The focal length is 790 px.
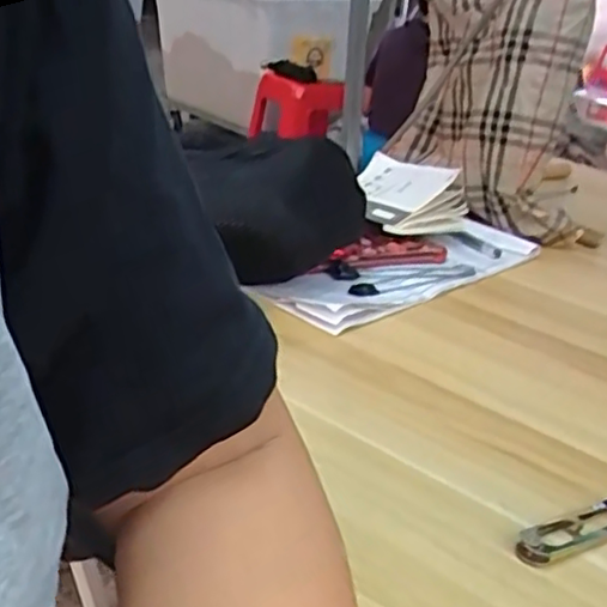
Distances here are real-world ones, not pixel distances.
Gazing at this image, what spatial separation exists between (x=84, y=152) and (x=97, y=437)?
84 mm

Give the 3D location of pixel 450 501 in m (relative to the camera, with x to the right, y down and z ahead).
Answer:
(0.075, 0.100, 0.395)

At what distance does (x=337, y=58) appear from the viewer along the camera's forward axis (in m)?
2.70

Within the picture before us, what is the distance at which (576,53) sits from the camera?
0.71m

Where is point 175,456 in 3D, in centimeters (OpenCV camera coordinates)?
(-4.1, 4.9, 25.2)

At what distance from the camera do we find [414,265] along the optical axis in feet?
2.19

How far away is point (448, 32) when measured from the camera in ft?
2.62

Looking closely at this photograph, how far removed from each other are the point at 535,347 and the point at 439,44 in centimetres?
38.5

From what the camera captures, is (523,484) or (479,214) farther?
(479,214)

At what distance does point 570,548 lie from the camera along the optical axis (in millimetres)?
370

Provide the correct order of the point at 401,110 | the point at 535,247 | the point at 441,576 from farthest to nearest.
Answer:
1. the point at 401,110
2. the point at 535,247
3. the point at 441,576

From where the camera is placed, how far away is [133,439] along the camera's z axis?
0.24 meters

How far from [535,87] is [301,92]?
199.9cm

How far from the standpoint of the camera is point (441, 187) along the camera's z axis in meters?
0.70

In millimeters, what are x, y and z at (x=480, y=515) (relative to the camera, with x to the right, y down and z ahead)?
(88, 105, 386)

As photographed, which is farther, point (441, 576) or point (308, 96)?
point (308, 96)

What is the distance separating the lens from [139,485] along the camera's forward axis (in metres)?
0.25

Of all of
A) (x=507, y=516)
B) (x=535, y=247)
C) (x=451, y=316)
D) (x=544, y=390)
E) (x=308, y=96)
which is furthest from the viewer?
(x=308, y=96)

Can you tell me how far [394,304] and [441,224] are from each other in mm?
172

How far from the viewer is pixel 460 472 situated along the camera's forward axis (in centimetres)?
41.8

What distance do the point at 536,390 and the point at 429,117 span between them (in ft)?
1.29

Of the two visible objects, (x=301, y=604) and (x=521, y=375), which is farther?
(x=521, y=375)

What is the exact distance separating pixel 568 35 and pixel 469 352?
0.32 metres
